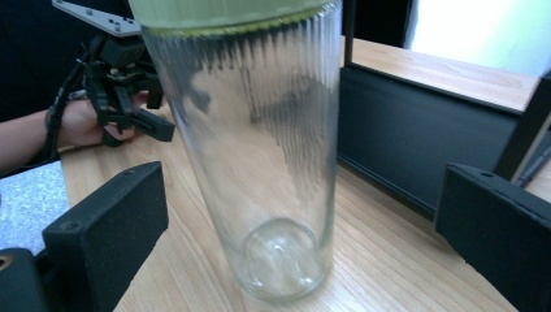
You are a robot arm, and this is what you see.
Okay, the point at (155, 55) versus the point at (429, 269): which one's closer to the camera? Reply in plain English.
The point at (155, 55) is nearer the lens.

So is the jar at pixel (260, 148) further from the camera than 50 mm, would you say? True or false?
True

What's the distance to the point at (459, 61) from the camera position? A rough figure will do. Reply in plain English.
That's 467 mm.

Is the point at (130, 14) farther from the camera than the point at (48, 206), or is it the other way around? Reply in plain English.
It would be the point at (48, 206).

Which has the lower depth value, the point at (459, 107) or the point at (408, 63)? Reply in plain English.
The point at (459, 107) sits closer.

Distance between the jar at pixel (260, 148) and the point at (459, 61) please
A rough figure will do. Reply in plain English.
I'd say 496 mm.

